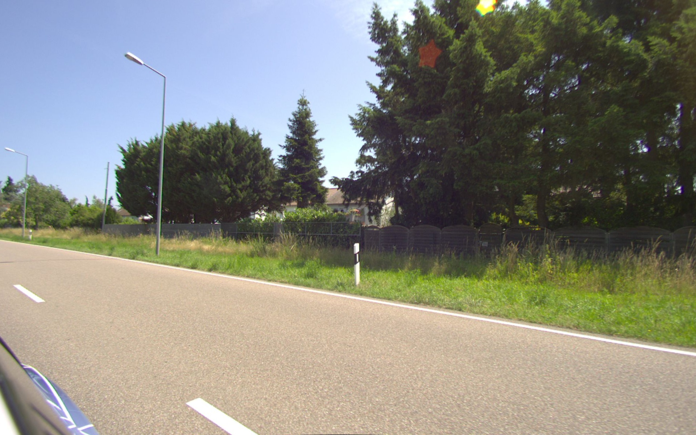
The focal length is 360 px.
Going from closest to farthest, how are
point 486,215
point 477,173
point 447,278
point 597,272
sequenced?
point 597,272 < point 447,278 < point 477,173 < point 486,215

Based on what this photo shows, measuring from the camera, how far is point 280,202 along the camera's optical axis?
31.4 metres

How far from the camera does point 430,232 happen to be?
18.8 m

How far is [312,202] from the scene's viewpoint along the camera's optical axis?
31841mm

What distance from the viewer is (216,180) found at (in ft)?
94.4

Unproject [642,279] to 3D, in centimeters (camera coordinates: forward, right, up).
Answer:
(794, 658, -135)

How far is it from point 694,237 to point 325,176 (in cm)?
2378

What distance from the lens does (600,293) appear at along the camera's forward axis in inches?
315

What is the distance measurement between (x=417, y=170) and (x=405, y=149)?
187 cm

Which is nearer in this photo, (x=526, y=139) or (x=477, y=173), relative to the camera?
(x=526, y=139)

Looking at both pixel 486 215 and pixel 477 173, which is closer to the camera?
pixel 477 173

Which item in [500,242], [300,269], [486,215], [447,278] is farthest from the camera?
[486,215]

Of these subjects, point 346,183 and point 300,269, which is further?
point 346,183

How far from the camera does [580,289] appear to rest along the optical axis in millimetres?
8080

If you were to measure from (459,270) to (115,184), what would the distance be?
135ft

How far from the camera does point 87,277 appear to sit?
10653 millimetres

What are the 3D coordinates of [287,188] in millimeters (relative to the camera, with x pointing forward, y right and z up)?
(28974, -4439, 2156)

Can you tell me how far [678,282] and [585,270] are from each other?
1712mm

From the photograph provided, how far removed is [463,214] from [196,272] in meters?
13.8

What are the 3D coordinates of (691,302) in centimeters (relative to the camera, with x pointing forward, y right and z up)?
(673, 650, -155)

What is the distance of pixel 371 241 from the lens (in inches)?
832

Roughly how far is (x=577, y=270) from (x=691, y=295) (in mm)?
2007

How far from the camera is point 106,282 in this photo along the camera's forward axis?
31.9 ft
